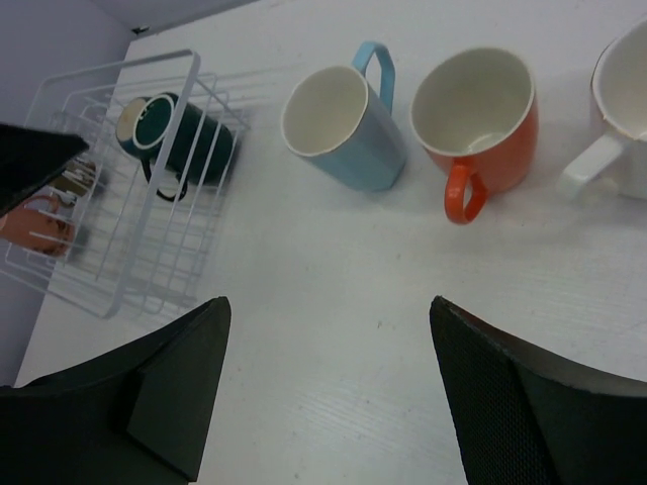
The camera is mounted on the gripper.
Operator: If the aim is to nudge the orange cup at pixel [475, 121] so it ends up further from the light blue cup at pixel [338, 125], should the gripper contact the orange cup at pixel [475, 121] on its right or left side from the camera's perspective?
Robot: left
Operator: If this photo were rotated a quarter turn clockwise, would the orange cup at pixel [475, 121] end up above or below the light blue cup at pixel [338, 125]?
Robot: below
